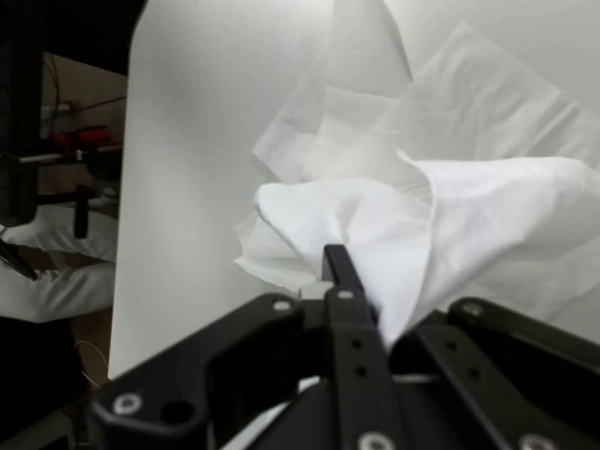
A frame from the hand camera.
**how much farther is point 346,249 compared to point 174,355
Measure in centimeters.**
The range offset of point 346,249 beyond point 174,355 is 6.6 cm.

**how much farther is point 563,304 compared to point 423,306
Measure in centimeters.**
The range offset of point 563,304 beyond point 423,306 is 25.0 cm.

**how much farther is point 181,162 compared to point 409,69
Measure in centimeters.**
The range offset of point 181,162 beyond point 409,69 is 12.4 cm.

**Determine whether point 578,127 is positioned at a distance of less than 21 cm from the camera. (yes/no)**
no

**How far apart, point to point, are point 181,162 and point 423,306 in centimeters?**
The estimated distance from point 423,306 to point 181,162 is 43.0 cm.

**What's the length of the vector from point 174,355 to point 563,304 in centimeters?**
The estimated distance from point 563,304 to point 174,355 is 36.5 cm.

